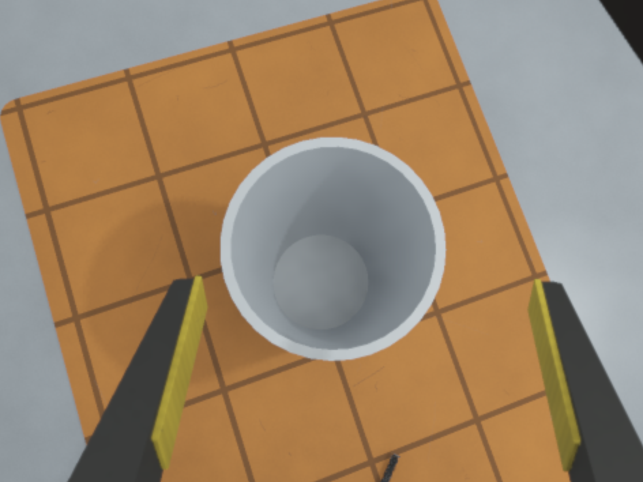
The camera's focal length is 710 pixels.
the cup side relative to gripper (left/right) - Left.
hand lateral shift for the bolt - Right 0.6 cm.
the cup offset from the jaw tips along pointing direction - 13.0 cm.
fingertips to point 609,330 - 21.6 cm.
forward reach from the jaw tips to the bolt - 5.6 cm.
lateral move to align with point 7,415 - Left 14.6 cm.
gripper approach offset of point 7,415 - 7.0 cm.
